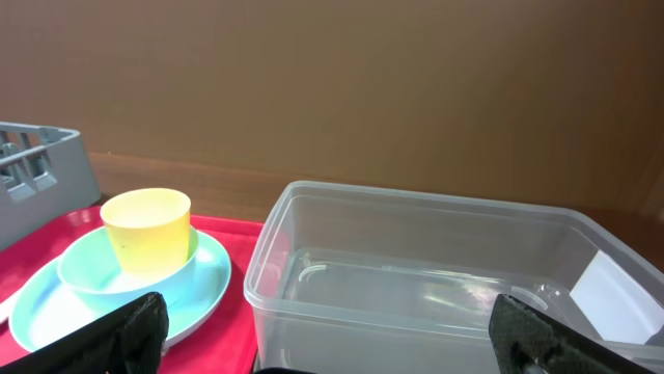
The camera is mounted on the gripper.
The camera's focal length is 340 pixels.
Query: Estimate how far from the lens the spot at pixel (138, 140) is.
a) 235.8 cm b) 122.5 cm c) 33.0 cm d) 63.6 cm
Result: d
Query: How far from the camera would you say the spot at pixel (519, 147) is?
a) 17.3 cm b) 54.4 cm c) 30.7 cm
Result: b
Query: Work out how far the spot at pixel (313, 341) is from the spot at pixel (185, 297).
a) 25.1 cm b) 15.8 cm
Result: b
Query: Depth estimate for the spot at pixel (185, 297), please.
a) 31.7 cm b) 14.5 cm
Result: a
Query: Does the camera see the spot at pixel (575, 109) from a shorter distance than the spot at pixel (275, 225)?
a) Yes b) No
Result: b
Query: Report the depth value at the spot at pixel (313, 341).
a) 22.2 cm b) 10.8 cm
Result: a
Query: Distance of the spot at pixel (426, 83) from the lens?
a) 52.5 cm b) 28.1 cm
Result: a
